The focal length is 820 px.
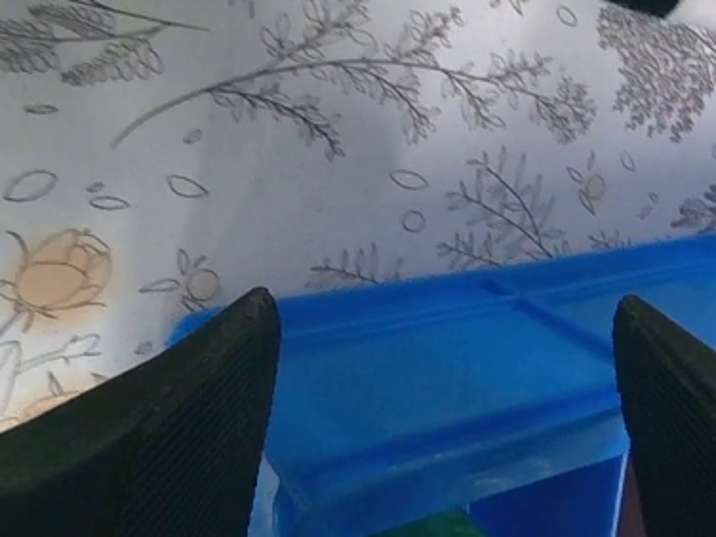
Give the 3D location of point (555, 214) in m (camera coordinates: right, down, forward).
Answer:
(0.058, -0.016, 0.233)

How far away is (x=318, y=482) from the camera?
132mm

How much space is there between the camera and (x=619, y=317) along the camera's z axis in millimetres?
140

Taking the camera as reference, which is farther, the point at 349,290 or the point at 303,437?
the point at 349,290

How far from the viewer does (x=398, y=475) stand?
0.133 meters

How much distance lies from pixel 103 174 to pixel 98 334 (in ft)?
0.116

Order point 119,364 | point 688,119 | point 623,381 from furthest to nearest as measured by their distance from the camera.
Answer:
point 688,119
point 119,364
point 623,381

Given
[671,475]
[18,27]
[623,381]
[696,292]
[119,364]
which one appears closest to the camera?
[671,475]

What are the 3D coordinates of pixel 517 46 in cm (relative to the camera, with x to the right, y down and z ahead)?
(4.2, -5.8, 20.9)

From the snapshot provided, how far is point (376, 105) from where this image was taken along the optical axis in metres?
0.197

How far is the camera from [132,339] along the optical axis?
7.47 inches

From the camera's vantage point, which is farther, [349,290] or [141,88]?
[349,290]

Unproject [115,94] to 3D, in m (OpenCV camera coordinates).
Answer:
(-0.049, -0.036, 0.171)

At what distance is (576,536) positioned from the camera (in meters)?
0.205

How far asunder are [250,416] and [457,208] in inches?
4.13

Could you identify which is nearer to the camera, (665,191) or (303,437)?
(303,437)

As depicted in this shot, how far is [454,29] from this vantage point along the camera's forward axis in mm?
199

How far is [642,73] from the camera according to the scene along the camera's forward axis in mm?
231

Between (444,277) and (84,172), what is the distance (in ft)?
0.305

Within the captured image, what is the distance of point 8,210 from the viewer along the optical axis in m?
0.170

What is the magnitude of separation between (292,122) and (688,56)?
0.424 feet

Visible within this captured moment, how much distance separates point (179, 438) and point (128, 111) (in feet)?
0.311

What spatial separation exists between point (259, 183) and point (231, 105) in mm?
19
